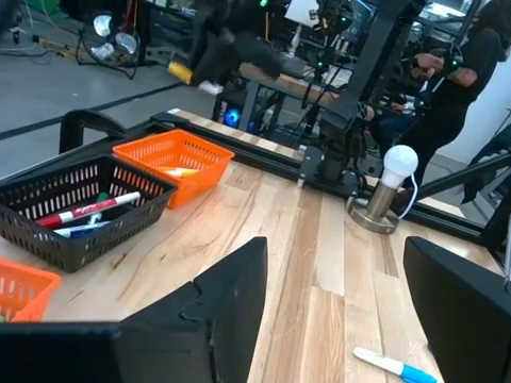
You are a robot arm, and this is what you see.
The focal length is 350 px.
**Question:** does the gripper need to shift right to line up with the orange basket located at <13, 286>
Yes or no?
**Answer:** no

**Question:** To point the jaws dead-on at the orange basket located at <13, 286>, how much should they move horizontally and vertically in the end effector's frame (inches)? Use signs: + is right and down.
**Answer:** [-9.2, 3.9]

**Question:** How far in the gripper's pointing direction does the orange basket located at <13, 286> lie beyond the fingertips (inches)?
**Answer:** 4.8

